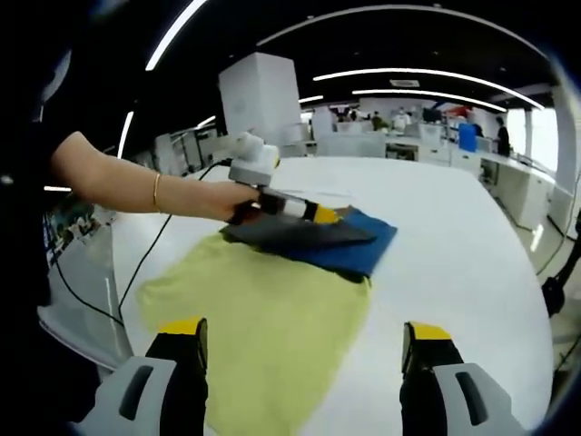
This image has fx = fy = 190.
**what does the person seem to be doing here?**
handling or folding cloth with a hand-held gripper

**Estimate the distance from the camera to the garment located at (272,318). Measure in millimetres. Answer in a sentence.**
The camera is 206 mm from the garment located at (272,318).

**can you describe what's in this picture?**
a person's arm holds a gripper-like device over dark and blue cloth next to a yellow-green cloth on a white table, with an office in the background.

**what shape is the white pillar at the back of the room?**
it's a tall rectangular block.

